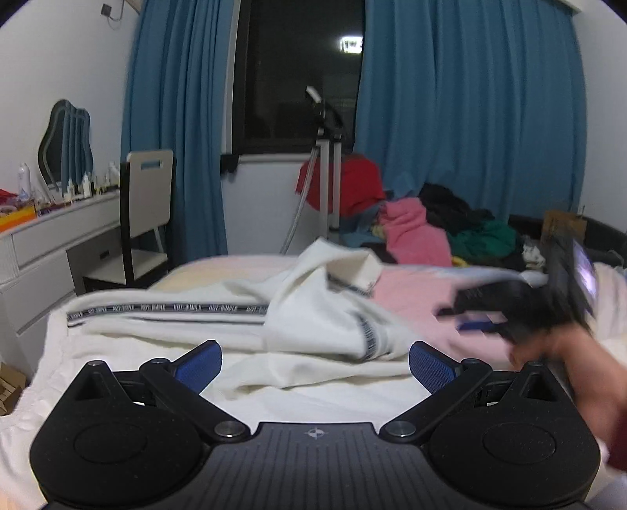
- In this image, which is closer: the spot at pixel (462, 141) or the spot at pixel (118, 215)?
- the spot at pixel (118, 215)
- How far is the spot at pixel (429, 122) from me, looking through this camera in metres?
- 1.47 metres
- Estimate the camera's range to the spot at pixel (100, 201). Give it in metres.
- 1.04 metres
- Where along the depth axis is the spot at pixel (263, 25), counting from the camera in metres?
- 1.46 metres
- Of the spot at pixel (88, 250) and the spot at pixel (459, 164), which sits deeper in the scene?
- the spot at pixel (459, 164)
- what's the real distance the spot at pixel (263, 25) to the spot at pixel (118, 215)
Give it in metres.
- 1.57 metres
